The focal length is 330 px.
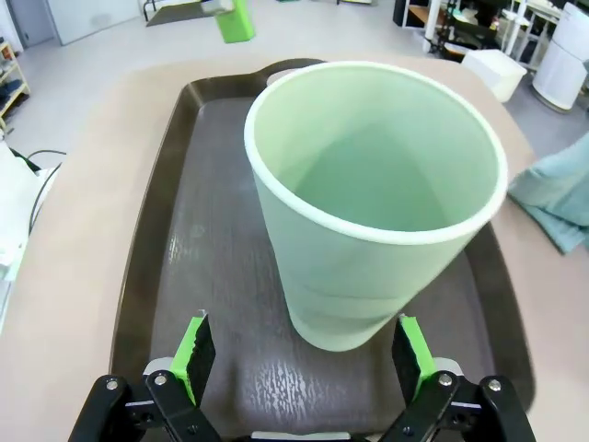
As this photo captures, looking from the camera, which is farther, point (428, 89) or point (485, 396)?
point (428, 89)

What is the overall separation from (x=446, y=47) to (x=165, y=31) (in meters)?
2.42

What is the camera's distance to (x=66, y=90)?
2.08 m

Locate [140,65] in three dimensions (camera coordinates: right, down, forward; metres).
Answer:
(-1.230, -1.263, 2.166)

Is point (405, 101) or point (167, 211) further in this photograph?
point (167, 211)

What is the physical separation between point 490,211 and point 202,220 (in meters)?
0.23

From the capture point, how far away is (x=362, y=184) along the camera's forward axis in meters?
0.15

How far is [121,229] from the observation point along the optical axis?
273 mm

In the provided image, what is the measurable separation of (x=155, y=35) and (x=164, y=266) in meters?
3.12

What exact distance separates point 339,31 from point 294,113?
9.170 feet

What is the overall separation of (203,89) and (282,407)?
339 millimetres

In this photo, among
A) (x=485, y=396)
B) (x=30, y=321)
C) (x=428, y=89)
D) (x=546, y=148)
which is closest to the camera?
(x=485, y=396)

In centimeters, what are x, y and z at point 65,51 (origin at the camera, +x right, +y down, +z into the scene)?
(-252.3, -192.3, 259.7)

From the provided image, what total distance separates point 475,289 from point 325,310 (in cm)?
15.3

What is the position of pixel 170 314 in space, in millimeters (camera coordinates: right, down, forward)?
(-93, 62, 225)

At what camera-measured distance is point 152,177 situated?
269 mm

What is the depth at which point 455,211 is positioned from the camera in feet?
0.40

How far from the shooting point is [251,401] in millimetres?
191

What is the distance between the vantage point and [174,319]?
8.76 inches

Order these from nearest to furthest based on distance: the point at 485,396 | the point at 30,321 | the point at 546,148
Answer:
the point at 485,396 < the point at 30,321 < the point at 546,148

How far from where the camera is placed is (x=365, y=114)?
0.433ft

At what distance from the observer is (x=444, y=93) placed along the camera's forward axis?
112 millimetres

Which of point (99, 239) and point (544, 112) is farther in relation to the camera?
point (544, 112)
